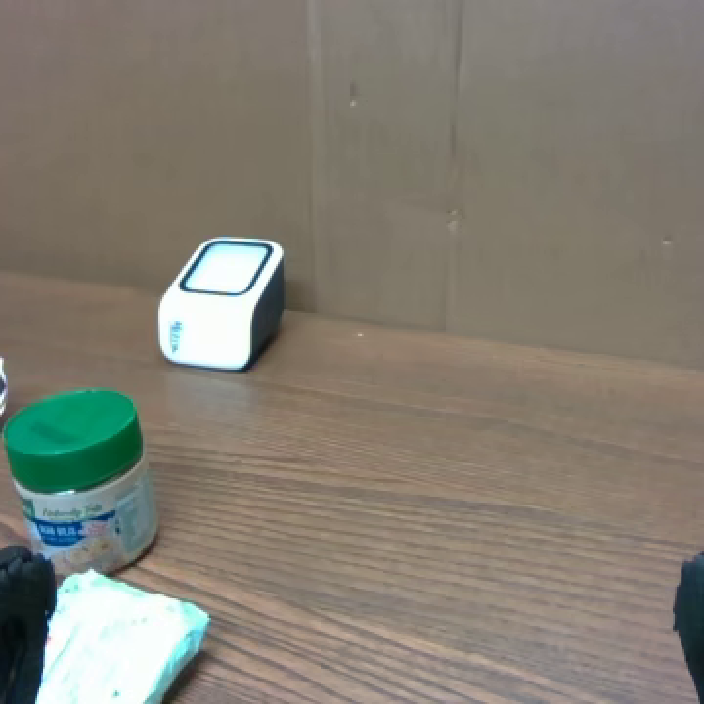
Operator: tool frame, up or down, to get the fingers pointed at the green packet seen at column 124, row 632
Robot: down
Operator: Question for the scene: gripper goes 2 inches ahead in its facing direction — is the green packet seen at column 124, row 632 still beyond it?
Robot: yes
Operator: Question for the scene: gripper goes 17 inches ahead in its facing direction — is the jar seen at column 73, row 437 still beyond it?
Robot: no
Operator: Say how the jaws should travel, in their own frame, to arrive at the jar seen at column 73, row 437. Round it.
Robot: left 6 inches, down 4 inches, forward 8 inches
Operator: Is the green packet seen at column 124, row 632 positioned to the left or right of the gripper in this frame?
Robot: left
